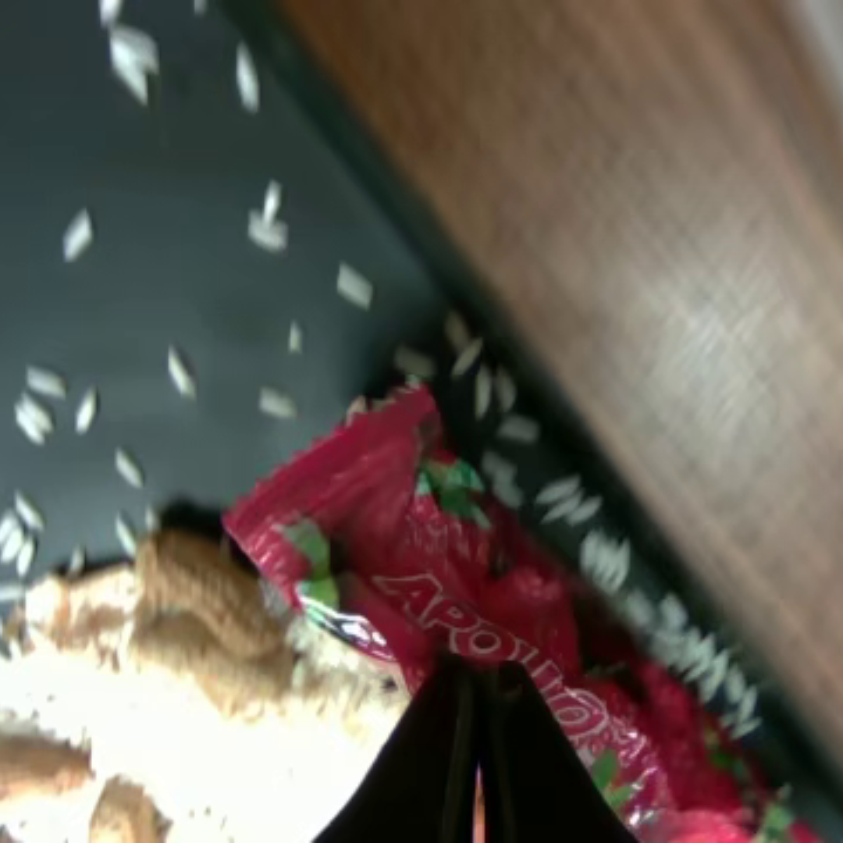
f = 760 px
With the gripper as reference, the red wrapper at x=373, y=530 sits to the left.
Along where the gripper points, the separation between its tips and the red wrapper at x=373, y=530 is 0.022 m.
